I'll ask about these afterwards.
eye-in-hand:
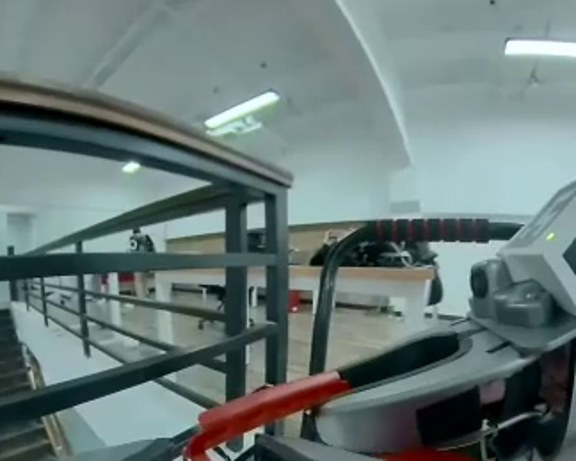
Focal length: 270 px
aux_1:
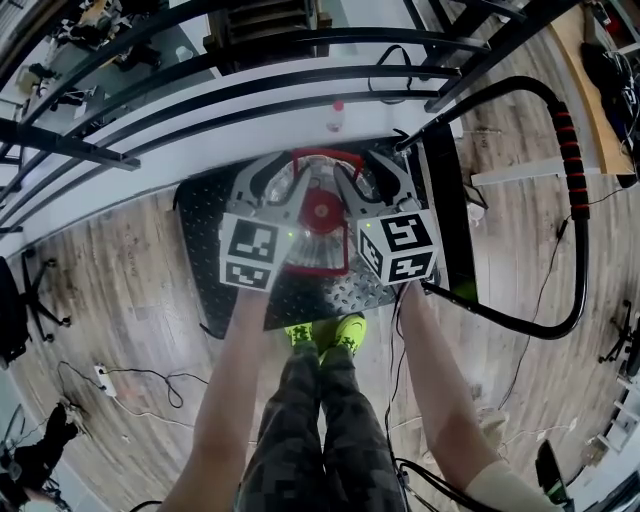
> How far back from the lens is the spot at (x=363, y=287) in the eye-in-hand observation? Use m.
Approximately 0.82 m.
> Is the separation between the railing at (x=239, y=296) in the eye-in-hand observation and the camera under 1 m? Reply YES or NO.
YES.
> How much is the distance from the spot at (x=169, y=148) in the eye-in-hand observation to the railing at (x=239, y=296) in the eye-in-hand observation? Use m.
Approximately 0.51 m.
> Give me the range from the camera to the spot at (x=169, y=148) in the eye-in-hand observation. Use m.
Approximately 0.43 m.
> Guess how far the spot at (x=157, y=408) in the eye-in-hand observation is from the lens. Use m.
Approximately 1.03 m.
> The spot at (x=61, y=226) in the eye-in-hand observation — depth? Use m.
Approximately 4.78 m.
